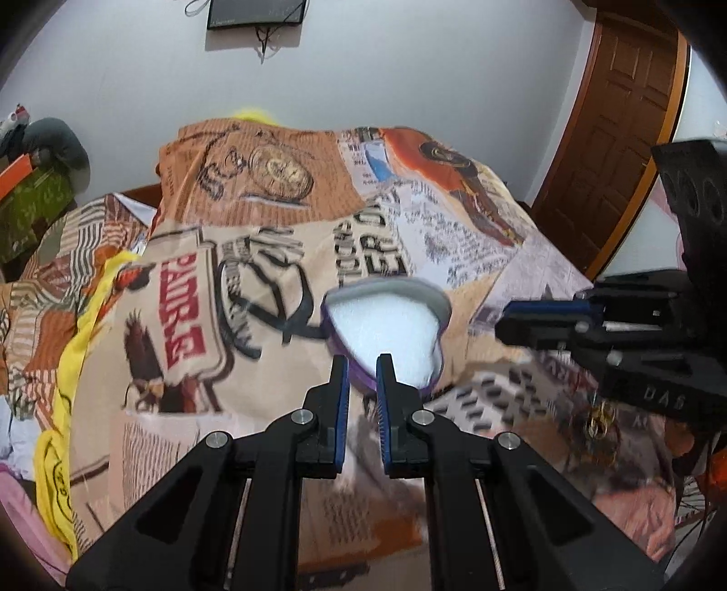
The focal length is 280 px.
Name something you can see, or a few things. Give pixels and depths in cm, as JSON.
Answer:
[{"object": "tin", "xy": [439, 304], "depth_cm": 22.5}]

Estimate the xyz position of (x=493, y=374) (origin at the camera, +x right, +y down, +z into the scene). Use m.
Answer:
(0.092, 0.058, 0.178)

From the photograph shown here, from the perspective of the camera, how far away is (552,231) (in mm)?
1753

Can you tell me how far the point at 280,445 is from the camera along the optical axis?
0.216 ft

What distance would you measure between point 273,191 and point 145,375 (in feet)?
1.192

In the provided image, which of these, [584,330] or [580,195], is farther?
[580,195]

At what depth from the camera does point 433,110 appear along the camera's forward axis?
1260 mm

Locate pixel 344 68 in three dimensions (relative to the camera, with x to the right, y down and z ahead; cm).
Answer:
(-9.3, -103.4, 97.8)

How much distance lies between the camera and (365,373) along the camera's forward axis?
6.88 inches

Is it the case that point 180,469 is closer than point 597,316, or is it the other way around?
point 180,469

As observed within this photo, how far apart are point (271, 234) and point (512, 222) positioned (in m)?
0.439

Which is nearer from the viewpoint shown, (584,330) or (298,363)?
(584,330)

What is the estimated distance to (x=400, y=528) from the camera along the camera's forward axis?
12.0 centimetres

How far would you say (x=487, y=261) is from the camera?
0.287m

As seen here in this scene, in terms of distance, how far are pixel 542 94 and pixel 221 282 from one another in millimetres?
2185

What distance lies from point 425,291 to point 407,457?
0.176m

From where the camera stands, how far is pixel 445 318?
21.1cm

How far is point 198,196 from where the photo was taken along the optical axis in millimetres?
365
